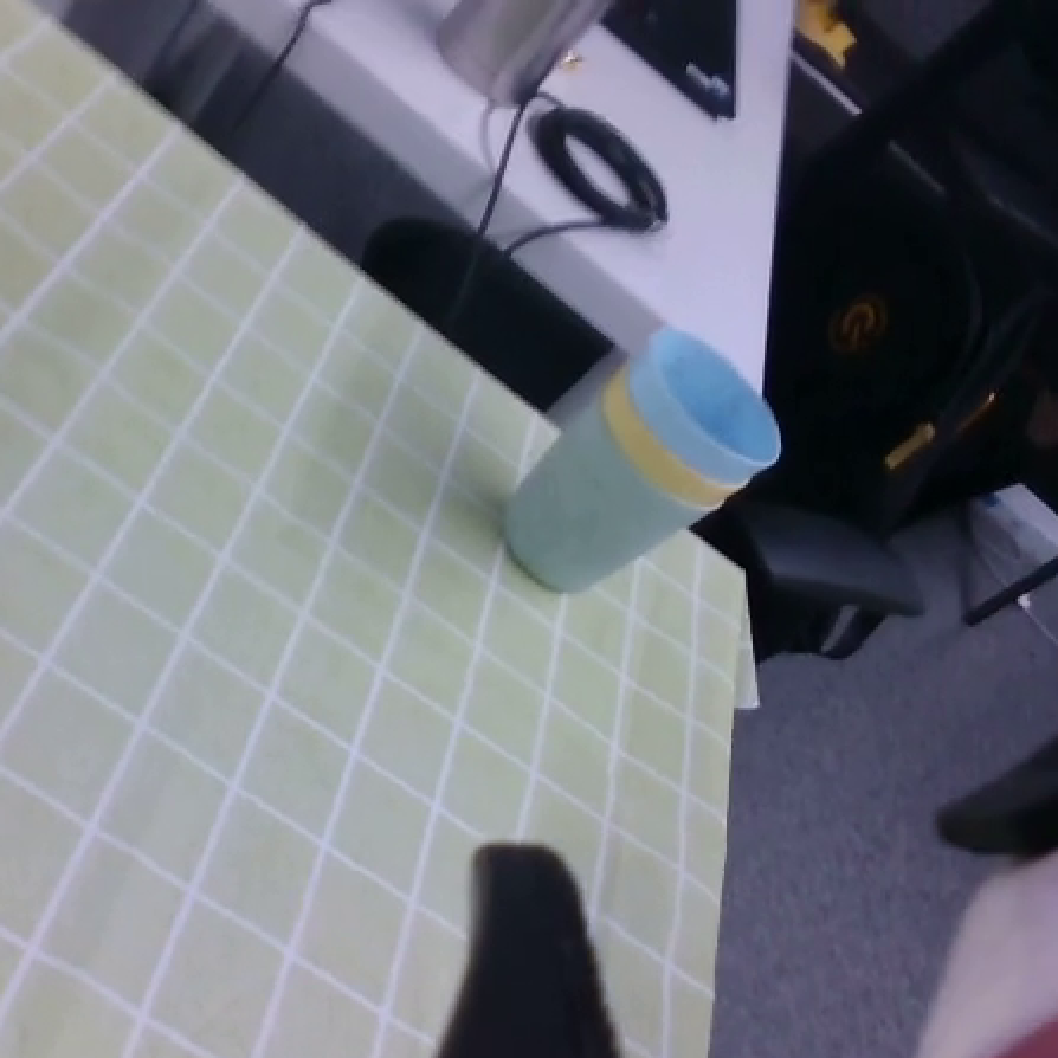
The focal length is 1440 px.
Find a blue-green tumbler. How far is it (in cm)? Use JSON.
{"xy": [635, 465], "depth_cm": 58.8}
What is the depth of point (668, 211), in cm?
102.5
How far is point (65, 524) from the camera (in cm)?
50.0
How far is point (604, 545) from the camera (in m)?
0.620
